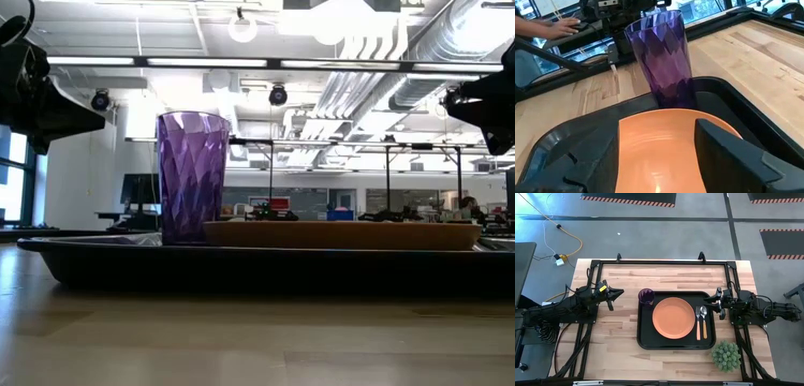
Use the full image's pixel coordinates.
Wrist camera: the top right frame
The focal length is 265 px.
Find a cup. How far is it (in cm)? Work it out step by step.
Location: (660, 55)
Endpoints: (641, 65), (689, 57)
Size in pixels = sqrt((689 - 641)**2 + (65 - 57)**2) = 49 px
True size ~ 7.3 cm
Depth = focal length * true size / size in pixels = 265 * 7.3 / 49 = 39.5 cm
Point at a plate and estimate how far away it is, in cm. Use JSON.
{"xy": [654, 177], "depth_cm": 33.0}
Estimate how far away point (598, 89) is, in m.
0.668
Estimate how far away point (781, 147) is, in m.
0.294
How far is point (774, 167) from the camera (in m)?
0.066
